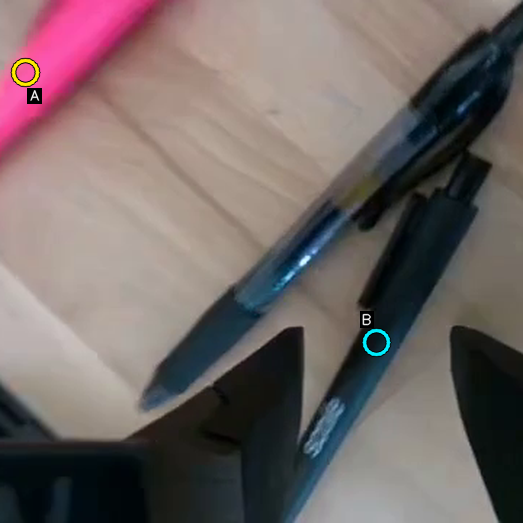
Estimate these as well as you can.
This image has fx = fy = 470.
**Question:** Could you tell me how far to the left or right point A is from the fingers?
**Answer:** left: 85 mm

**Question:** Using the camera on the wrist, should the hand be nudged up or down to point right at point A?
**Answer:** up

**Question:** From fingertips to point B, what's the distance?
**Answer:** 4 mm

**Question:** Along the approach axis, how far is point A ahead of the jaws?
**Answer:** 27 mm

